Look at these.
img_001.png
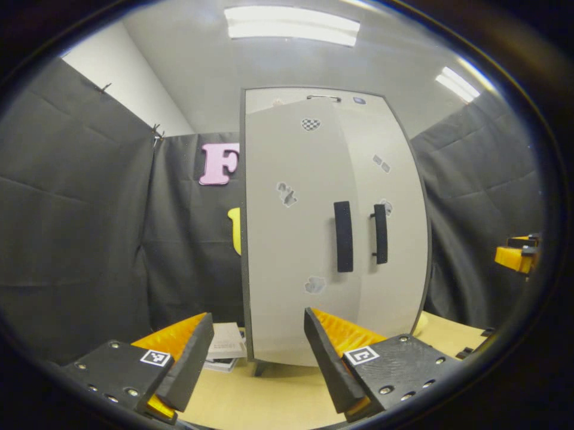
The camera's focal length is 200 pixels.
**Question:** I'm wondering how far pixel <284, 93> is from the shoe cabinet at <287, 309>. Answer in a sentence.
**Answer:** I'd say 30.5 inches.

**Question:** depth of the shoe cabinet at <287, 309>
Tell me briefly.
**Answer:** 16.0 inches, roughly.

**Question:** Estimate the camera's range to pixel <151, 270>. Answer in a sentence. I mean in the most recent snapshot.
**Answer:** It's roughly 33.5 inches from the lens.

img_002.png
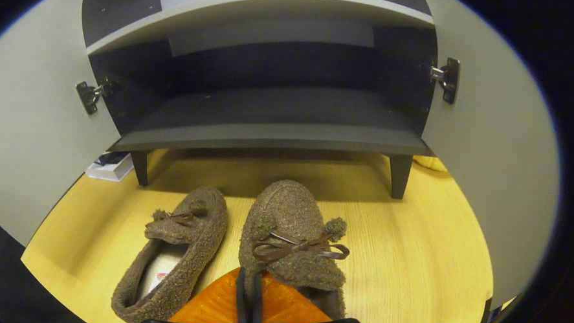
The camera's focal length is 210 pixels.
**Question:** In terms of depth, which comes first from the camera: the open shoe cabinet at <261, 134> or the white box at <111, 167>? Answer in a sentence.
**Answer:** It looks like the open shoe cabinet is nearer.

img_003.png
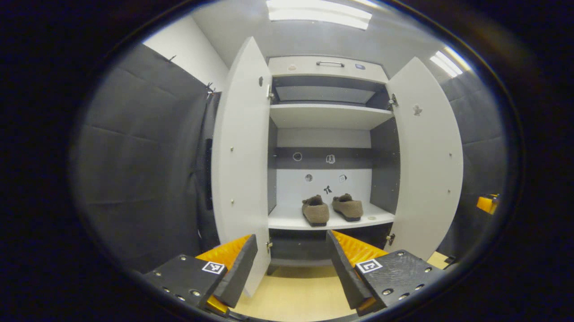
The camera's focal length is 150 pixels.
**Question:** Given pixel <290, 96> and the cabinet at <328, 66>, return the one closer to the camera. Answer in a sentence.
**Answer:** That would be the cabinet at <328, 66>.

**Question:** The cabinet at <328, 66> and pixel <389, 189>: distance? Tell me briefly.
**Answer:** ~26.0 inches

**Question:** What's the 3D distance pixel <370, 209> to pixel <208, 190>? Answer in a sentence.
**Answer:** It's about 42.7 inches.

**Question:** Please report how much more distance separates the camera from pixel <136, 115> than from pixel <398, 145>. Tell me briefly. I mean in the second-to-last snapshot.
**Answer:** 3.0 inches, approximately.

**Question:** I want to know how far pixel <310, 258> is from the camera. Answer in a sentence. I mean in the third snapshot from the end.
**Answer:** Its depth is about 16.3 inches.

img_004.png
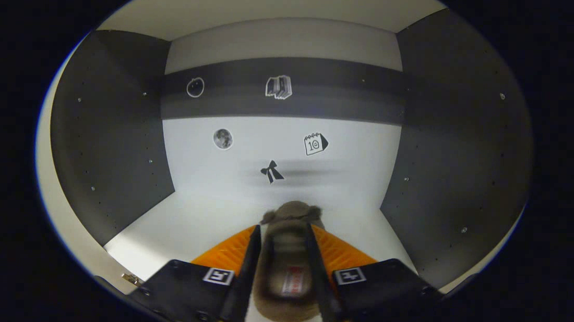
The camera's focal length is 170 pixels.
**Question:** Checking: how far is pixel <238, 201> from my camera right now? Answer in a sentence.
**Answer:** It's roughly 14.0 inches from the lens.

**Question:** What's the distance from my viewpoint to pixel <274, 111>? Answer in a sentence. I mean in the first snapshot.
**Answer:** It's roughly 19.6 inches from the lens.

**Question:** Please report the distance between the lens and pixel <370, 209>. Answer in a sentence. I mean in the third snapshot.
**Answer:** It's about 22.2 inches away.

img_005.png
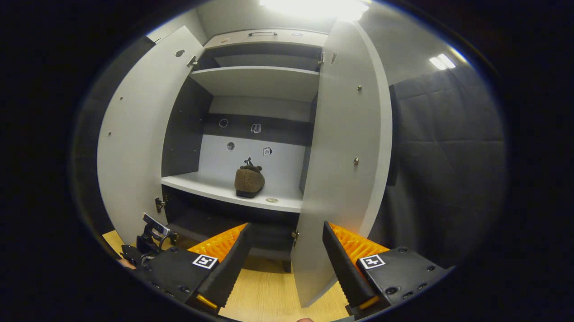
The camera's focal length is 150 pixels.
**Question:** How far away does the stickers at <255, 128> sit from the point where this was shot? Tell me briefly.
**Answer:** Depth: 25.5 inches.

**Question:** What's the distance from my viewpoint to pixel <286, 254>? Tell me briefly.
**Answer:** Close to 13.9 inches.

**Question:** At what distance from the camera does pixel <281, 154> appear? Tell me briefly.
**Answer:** Looks like 26.0 inches.

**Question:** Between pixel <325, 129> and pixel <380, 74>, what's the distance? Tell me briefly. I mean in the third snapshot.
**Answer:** approx 17.6 inches

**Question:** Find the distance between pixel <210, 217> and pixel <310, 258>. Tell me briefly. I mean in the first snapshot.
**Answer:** Around 31.2 inches.

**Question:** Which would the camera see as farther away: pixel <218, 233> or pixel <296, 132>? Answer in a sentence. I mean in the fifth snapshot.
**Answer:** The farther one is pixel <296, 132>.

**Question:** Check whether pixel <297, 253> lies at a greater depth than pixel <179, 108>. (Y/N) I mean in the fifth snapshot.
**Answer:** N

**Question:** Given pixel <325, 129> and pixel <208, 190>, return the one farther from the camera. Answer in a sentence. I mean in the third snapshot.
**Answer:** Pixel <208, 190>, it's more distant.

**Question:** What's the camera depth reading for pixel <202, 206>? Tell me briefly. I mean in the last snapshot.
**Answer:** 22.7 inches or so.

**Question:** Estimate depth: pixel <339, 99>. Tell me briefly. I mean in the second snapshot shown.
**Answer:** Maybe 13.7 inches.

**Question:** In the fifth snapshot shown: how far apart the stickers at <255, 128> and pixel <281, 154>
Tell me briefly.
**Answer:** approx 7.3 inches

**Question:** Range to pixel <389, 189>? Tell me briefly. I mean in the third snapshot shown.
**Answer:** Estimated at 19.5 inches.

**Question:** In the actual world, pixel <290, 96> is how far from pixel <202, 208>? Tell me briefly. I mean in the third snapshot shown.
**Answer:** 43.5 inches or so.

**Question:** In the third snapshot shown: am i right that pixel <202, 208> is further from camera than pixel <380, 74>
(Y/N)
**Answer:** Y

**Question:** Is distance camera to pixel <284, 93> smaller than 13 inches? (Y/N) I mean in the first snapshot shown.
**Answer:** N

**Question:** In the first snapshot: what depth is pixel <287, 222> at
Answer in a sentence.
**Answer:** It's roughly 17.3 inches from the lens.

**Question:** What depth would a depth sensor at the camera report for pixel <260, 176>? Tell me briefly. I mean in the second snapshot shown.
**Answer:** Looks like 13.7 inches.

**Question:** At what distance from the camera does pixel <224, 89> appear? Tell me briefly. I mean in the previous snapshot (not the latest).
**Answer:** 10.5 inches from the camera.

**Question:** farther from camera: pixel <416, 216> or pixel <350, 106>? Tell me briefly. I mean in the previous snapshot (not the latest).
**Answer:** Pixel <350, 106>, by depth.

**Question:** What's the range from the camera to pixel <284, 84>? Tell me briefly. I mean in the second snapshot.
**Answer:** Around 17.3 inches.

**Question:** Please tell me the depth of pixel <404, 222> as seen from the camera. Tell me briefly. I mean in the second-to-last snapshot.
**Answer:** Roughly 8.8 inches.

